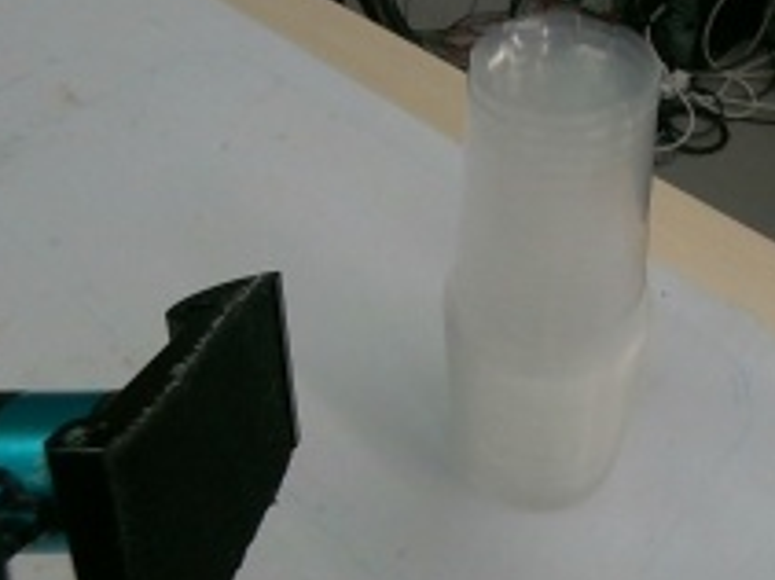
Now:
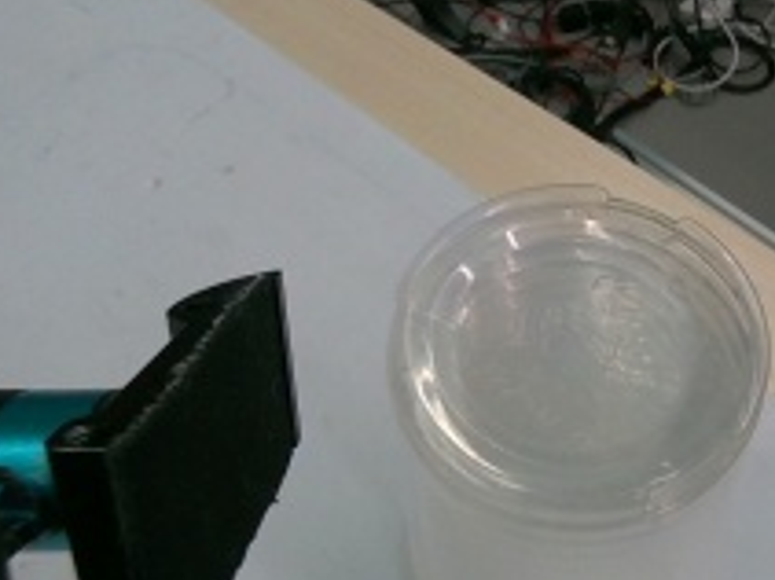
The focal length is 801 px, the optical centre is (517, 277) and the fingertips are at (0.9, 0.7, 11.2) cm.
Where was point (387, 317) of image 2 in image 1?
[413, 247]
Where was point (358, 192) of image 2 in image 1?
[385, 155]
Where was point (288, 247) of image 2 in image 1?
[332, 191]
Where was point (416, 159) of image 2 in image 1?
[430, 132]
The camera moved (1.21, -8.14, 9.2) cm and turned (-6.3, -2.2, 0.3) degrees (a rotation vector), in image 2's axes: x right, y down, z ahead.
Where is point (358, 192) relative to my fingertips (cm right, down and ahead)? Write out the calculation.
In image 1: (385, 155)
Lens distortion: small
Corrected for the turn = (385, 155) rotated by (6.3, 2.2, -0.3) degrees = (413, 65)
Shift in y = 65 − 192 = -127 px
Pixels from centre = 65 − 277 = -212 px
Depth = (focal length × move down − pixels from centre × move ahead) / shift = (801 × (-8.14) − (-212) × 9.2) / (-127) = (-6520.14 − (-1950.4)) / (-127) = -4569.74 / (-127) = 36.0 cm
Right of the camera = (x − centre x) × depth / focal length = (358 − 517) × 36.0 / 801 = -7.1 cm
Down from the camera = (y − centre y) × depth / focal length = (192 − 277) × 36.0 / 801 = -3.8 cm
Offset = (right, down, depth) − fingertips = (-7.1, -3.8, 36.0) − (0.9, 0.7, 11.2) = (-8.0, -4.5, 24.8) cm
If I closed now, would that point be between the fingertips? no
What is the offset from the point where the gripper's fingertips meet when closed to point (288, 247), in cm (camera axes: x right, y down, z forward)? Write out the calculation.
In image 1: (332, 191)
Lens distortion: small
Corrected for the turn = (332, 191) rotated by (6.3, 2.2, -0.3) degrees = (360, 102)
Shift in y = 102 − 247 = -145 px
Pixels from centre = 102 − 277 = -175 px
Depth = (focal length × move down − pixels from centre × move ahead) / shift = (801 × (-8.14) − (-175) × 9.2) / (-145) = (-6520.14 − (-1610)) / (-145) = -4910.14 / (-145) = 33.9 cm
Right of the camera = (x − centre x) × depth / focal length = (288 − 517) × 33.9 / 801 = -9.7 cm
Down from the camera = (y − centre y) × depth / focal length = (247 − 277) × 33.9 / 801 = -1.3 cm
Offset = (right, down, depth) − fingertips = (-9.7, -1.3, 33.9) − (0.9, 0.7, 11.2) = (-10.6, -2.0, 22.7) cm
If I closed now, would that point be between the fingertips? no
